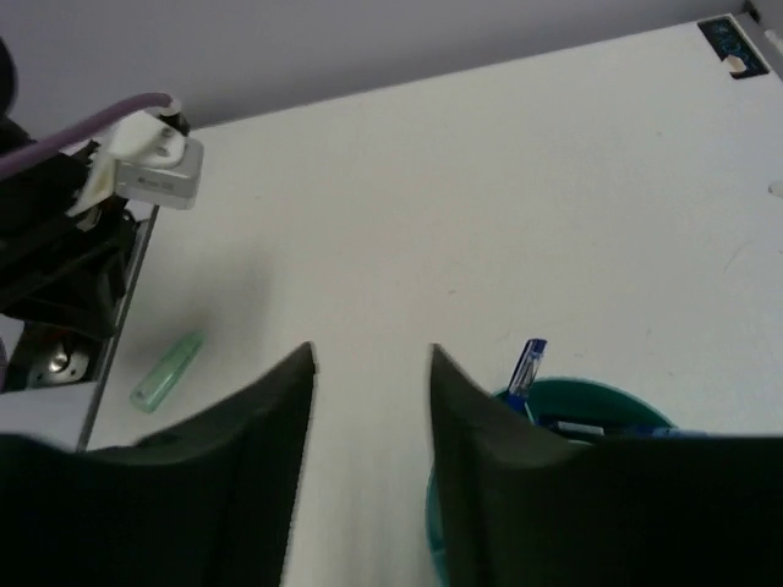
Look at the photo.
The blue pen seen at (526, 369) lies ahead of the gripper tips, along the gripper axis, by 0.060 m.
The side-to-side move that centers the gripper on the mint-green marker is 0.218 m to the left.
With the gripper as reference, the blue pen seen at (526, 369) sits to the right.
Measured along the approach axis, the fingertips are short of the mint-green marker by 0.130 m.
